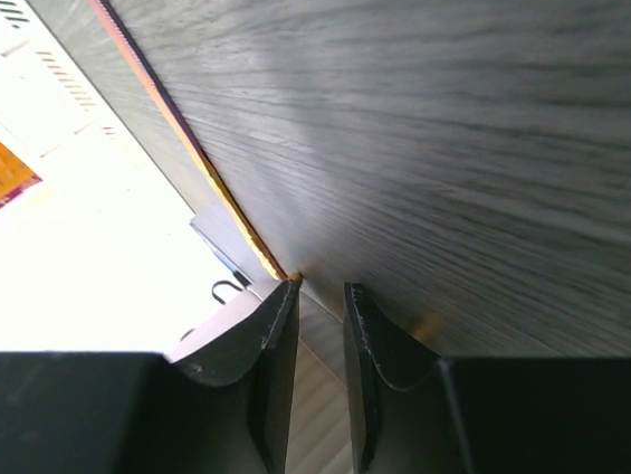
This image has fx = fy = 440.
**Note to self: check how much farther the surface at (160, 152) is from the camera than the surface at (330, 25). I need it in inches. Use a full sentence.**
The offset in depth of the surface at (160, 152) relative to the surface at (330, 25) is 11.6 inches.

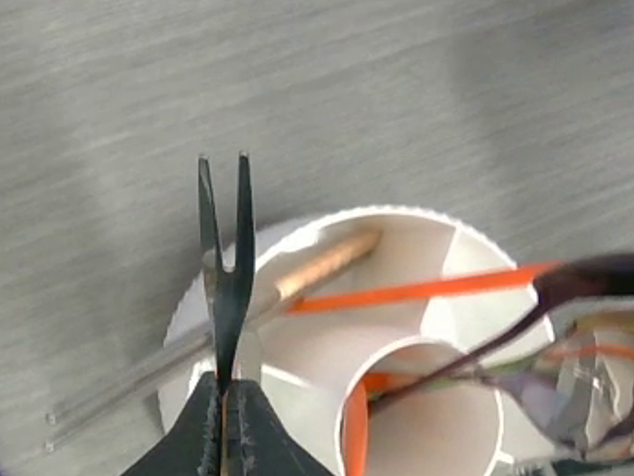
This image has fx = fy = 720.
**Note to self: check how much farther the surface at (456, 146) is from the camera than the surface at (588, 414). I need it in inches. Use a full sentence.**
The offset in depth of the surface at (456, 146) relative to the surface at (588, 414) is 7.6 inches.

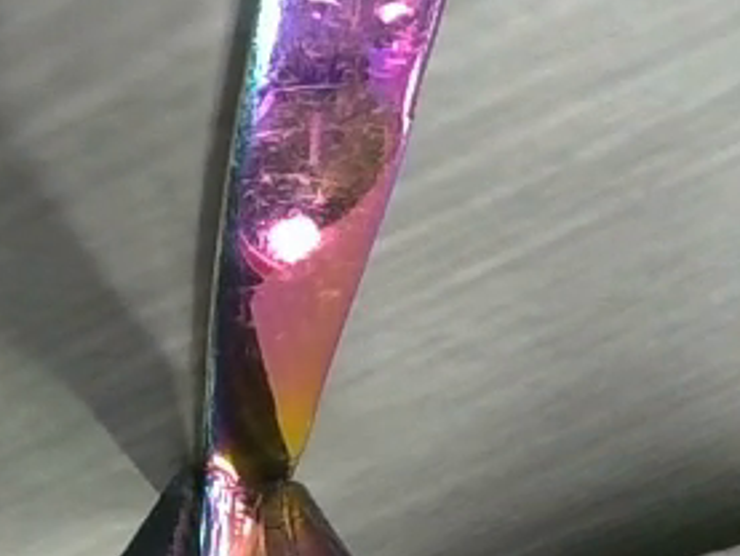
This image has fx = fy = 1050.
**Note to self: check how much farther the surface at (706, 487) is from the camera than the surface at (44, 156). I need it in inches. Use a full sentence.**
The offset in depth of the surface at (706, 487) relative to the surface at (44, 156) is 3.5 inches.

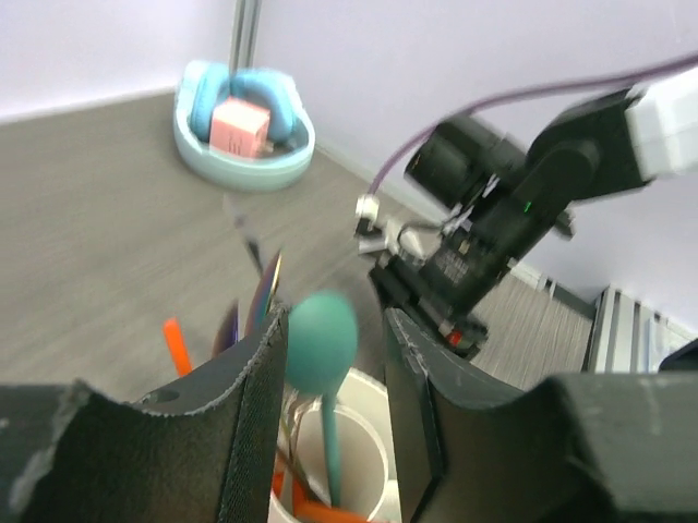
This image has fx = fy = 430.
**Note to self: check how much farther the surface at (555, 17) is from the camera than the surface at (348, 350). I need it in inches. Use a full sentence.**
The offset in depth of the surface at (555, 17) relative to the surface at (348, 350) is 13.9 inches.

